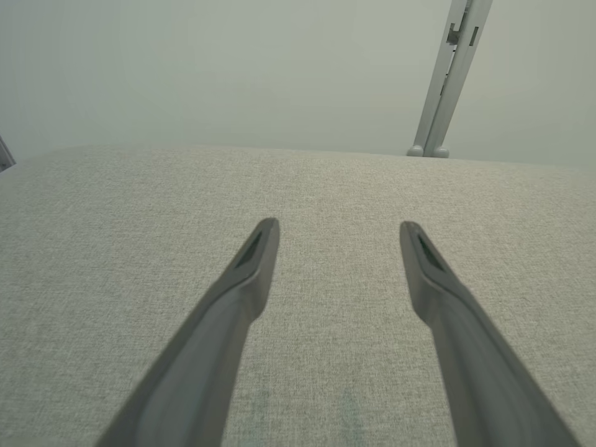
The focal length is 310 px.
1. Need depth of the surface at (570, 128) from the camera.
0.619 m
2. Depth estimate for the surface at (518, 136), please.
0.644 m
3. does the grey metal post located at (449, 81) exceed 1 m in distance from the camera
(Y/N)
N
4. Depth order question: does the surface at (120, 217) come after the surface at (567, 143) going away from the camera? (Y/N)
N
5. Guess how far the surface at (225, 84) is from the lens.
0.606 m
6. Identify whichever of the surface at (60, 326) and the surface at (24, 92) lies farther from the camera.
the surface at (24, 92)
7. If you measured straight from the surface at (570, 128) to the grey metal post located at (449, 81) with a ruler, what would you get?
0.334 m
